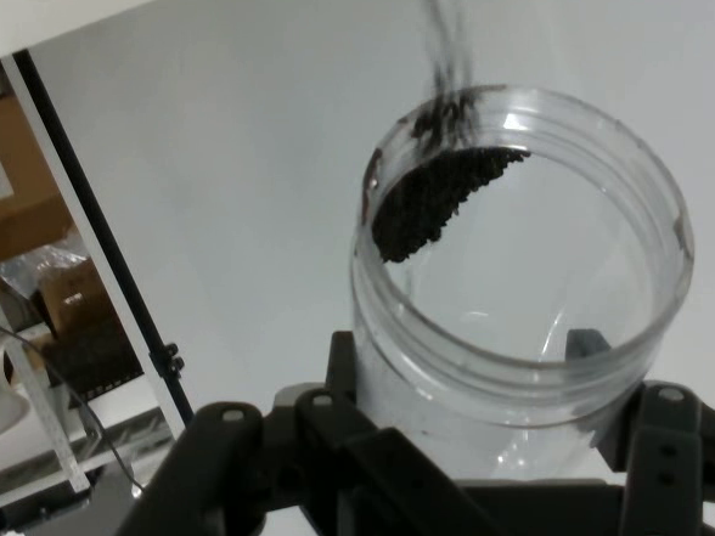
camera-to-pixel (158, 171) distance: 37.4 inches
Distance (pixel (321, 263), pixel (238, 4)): 13.3 inches
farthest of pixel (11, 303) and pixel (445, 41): pixel (11, 303)
